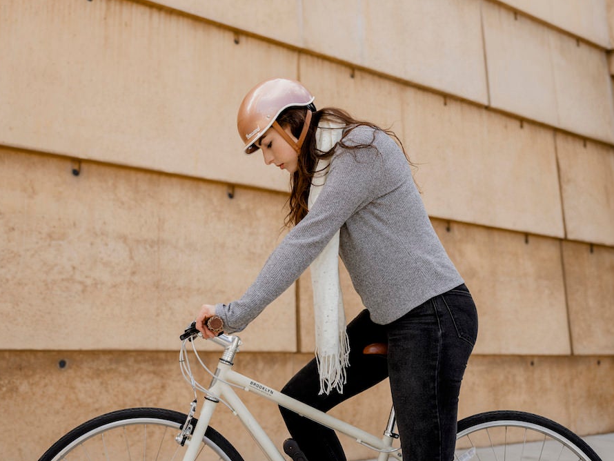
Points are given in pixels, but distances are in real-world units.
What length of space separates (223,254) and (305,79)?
4.69ft

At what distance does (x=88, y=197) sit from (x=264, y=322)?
4.41ft

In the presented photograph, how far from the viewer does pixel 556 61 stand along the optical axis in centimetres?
667

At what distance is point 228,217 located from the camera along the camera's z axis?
4353 mm

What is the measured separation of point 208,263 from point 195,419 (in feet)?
6.59

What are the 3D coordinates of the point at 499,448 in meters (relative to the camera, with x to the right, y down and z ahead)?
(1.31, 1.49, 4.71)

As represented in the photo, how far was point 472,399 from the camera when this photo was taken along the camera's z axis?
5446 mm

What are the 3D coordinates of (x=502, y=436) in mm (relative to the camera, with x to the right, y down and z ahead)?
(1366, 1438, 4810)

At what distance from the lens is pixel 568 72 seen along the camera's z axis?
266 inches

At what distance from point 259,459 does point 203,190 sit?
1.68 m

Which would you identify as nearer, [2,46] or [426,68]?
[2,46]

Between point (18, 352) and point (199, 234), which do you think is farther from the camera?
point (199, 234)

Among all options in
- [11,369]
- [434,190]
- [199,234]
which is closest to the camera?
[11,369]

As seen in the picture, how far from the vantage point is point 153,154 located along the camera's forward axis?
404 cm

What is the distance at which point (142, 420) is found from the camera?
2.21 m

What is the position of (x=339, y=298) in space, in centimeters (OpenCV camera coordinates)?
(11, 24, 240)

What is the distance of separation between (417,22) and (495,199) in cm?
164

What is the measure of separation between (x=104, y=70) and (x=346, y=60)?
6.11 feet

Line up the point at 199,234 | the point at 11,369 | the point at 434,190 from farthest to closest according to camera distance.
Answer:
the point at 434,190, the point at 199,234, the point at 11,369

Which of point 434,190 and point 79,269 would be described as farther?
point 434,190

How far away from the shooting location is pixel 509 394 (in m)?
5.70

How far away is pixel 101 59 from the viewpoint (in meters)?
3.91

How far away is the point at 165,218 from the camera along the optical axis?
13.4ft
